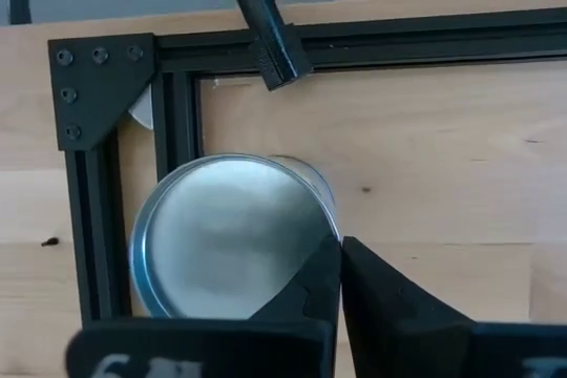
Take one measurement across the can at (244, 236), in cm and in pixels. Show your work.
Actual span ~ 7.1 cm
Edges: (131, 236), (339, 236)
Apparent span = 339 - 131 = 208 px
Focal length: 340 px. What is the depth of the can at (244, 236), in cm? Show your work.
Depth = focal length * actual span / apparent span = 340 * 7.1 / 208 = 11.6 cm
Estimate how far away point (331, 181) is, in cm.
19.9
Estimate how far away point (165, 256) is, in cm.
11.9
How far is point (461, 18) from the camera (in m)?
0.164
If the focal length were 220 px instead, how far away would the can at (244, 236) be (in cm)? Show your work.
Depth = focal length * actual span / apparent span = 220 * 7.1 / 208 = 7.5 cm
